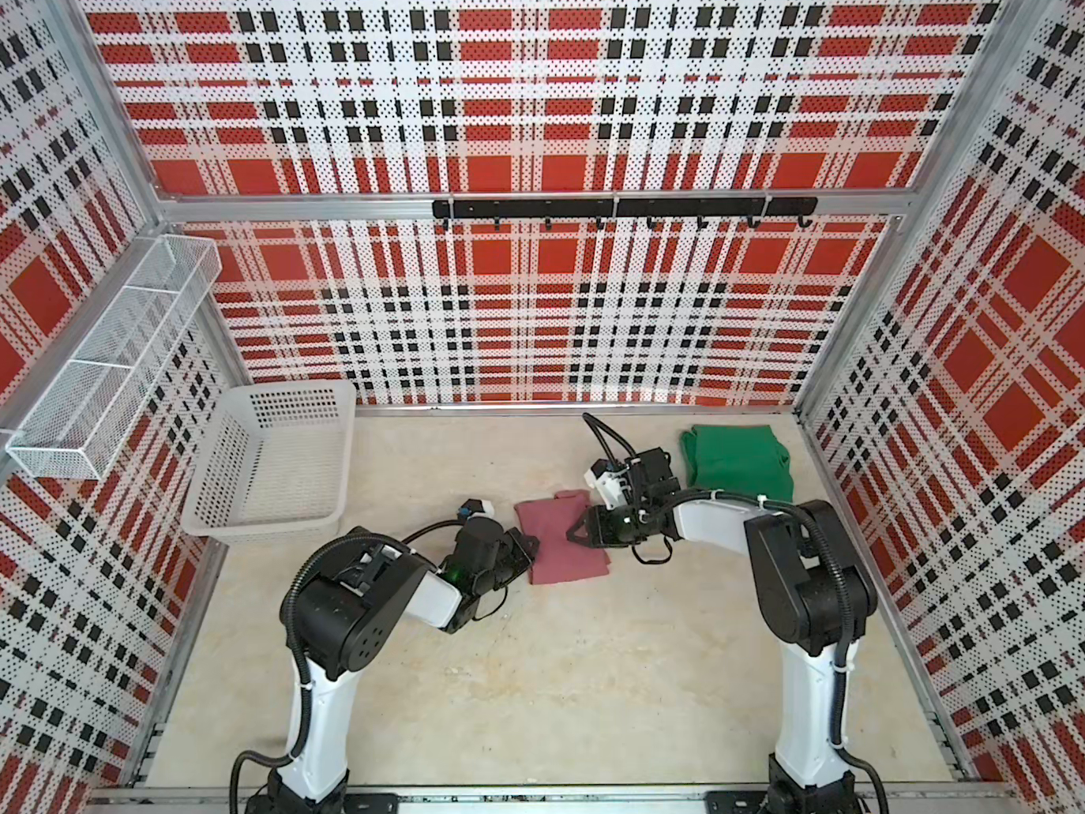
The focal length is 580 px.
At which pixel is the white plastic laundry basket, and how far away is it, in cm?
(272, 461), 115.0 cm
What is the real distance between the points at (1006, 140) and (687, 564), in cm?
73.7
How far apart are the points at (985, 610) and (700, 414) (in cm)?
60.5
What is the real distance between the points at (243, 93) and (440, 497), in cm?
69.3
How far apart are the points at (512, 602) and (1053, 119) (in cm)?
95.7
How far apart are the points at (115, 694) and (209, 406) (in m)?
0.519
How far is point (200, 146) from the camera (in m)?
0.856
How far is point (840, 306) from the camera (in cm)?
108.1
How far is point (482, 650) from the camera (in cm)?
90.3
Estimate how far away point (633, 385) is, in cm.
126.8
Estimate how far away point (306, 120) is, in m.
0.826
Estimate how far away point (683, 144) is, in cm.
86.1
